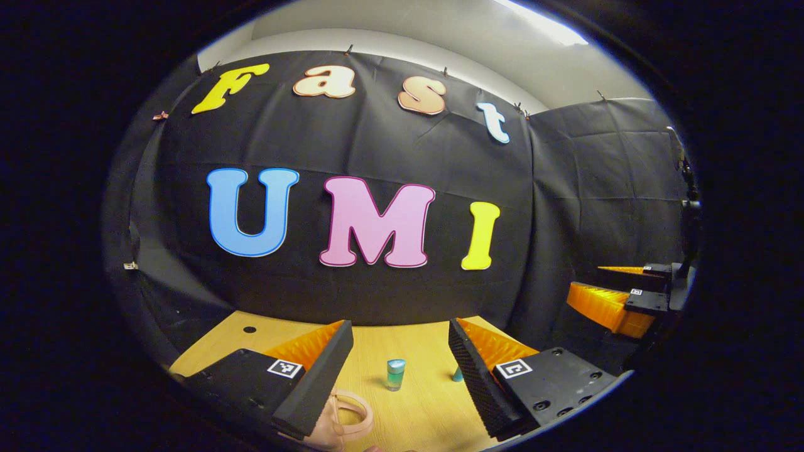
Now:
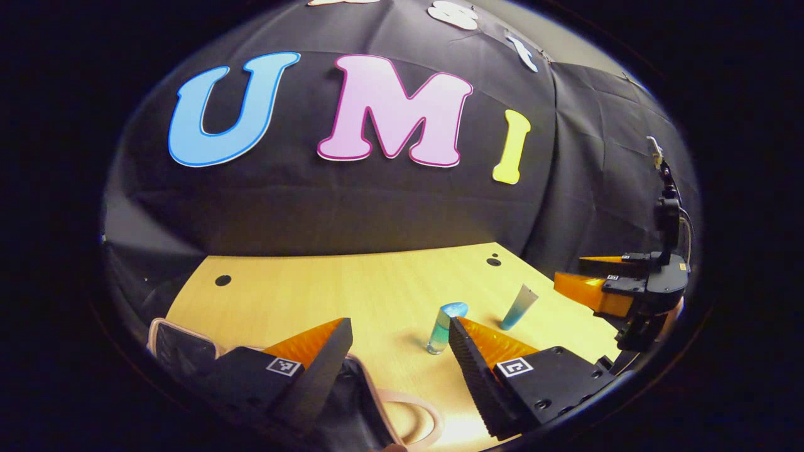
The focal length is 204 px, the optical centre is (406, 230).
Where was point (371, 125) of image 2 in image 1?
[354, 241]
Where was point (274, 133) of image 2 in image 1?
[288, 241]
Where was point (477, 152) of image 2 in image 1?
[443, 250]
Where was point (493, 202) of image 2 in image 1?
[466, 286]
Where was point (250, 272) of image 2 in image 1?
[271, 328]
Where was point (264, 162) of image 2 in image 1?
[283, 259]
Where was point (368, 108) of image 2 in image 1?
[351, 227]
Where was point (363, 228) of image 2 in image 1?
[356, 309]
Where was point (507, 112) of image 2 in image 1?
[473, 205]
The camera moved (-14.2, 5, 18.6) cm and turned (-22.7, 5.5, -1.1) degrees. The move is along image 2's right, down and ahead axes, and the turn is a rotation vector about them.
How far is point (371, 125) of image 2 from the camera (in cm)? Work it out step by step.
Same point in image 1: (354, 241)
Lens distortion: too large to triangulate
Depth by eye ≈ 39.1 cm
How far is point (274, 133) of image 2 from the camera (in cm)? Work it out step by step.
Same point in image 1: (288, 241)
Lens distortion: too large to triangulate
Depth by eye ≈ 31.7 cm
